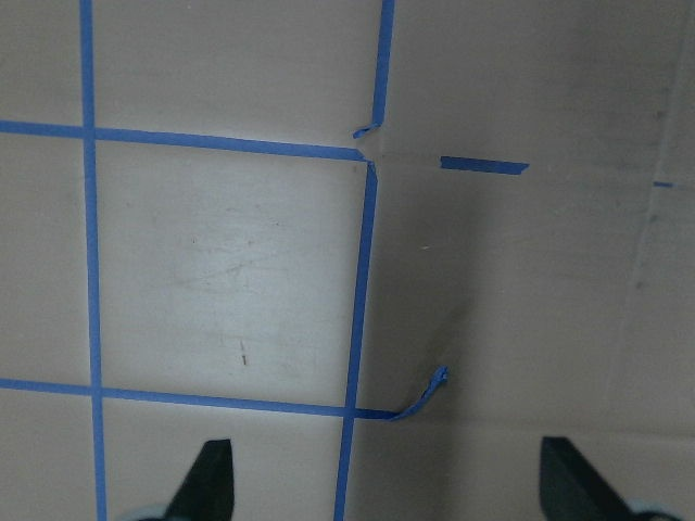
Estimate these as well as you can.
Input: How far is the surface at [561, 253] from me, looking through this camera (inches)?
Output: 17 in
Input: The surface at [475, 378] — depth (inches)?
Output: 19 in
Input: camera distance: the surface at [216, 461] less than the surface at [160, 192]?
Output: Yes
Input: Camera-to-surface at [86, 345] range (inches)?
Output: 18 in
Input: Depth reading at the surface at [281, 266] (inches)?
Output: 18 in
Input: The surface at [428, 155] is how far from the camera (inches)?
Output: 17 in
